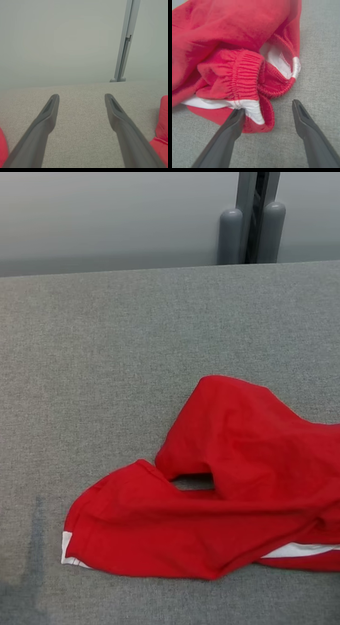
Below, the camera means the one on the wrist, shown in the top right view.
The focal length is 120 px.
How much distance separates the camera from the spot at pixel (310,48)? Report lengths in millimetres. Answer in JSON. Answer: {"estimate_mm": 151}
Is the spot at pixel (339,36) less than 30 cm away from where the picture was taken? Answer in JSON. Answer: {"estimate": true}
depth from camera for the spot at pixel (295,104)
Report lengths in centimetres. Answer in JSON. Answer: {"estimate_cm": 9.5}
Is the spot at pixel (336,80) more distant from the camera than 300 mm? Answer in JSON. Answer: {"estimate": false}
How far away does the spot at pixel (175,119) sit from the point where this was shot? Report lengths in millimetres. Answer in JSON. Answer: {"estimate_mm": 175}
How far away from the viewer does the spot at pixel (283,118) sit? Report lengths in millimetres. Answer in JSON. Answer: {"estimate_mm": 116}
